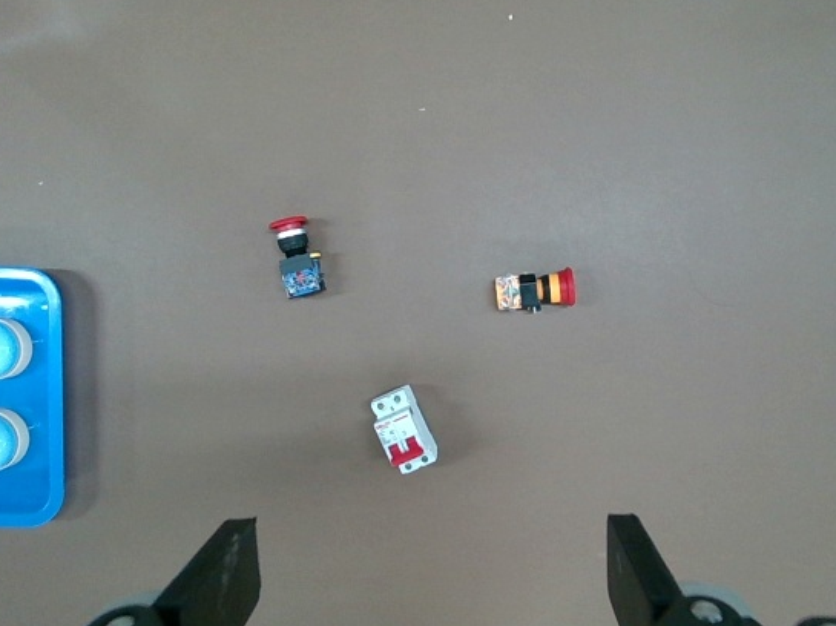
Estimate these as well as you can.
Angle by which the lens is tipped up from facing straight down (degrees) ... 7
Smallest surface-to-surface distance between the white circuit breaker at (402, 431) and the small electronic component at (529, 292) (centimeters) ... 11.5
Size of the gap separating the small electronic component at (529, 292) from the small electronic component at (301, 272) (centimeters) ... 17.2
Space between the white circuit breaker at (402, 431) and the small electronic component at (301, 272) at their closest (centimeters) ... 11.7
